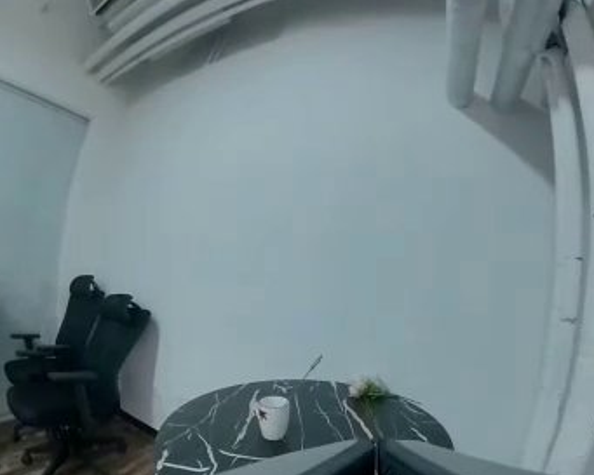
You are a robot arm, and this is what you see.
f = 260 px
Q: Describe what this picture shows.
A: A white cup, a thin stick-like object and a small bunch of pale flowers are on a dark marbled table by a plain wall, with two black office chairs to the left.
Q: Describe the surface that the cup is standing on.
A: It is a dark tabletop with white marble-like veins.
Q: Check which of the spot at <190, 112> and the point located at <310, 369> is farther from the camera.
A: spot at <190, 112>
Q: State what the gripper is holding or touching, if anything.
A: Nothing that can be seen.
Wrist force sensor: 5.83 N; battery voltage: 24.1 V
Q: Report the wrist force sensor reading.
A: The wrist force sensor reads 5.83 N.
